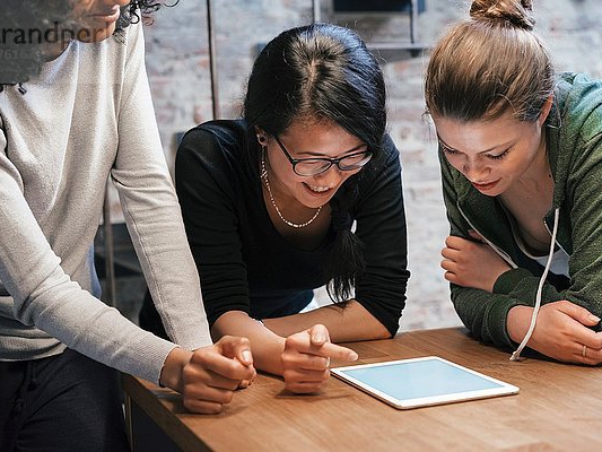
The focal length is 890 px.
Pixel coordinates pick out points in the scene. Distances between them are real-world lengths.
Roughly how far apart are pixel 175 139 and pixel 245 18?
45cm

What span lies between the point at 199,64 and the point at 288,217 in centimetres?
128

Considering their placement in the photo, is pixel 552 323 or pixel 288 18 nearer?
pixel 552 323

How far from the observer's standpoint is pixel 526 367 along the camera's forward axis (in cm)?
137

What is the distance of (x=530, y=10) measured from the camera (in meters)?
1.49

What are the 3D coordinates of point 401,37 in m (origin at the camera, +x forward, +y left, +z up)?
(3.02, -0.34, 0.64)

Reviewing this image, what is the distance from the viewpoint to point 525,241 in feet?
5.30

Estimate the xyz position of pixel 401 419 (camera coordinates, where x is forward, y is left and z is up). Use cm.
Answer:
(113, -13, -25)

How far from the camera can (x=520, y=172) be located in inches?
56.3

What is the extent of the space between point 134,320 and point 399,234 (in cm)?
141

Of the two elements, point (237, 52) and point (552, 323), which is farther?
point (237, 52)

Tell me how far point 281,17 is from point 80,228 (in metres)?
1.62

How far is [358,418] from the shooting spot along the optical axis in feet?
3.74

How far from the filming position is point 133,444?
145cm

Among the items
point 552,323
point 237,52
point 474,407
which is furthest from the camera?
point 237,52

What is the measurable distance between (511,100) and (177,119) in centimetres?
157

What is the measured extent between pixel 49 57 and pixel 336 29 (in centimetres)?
48

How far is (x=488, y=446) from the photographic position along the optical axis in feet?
3.34

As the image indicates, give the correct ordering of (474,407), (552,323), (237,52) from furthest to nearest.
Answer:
(237,52) → (552,323) → (474,407)

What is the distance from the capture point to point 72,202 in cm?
142

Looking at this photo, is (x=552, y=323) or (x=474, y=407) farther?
(x=552, y=323)

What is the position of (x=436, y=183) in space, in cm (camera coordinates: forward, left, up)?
(316, -48, 15)

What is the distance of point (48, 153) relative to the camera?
1361 millimetres
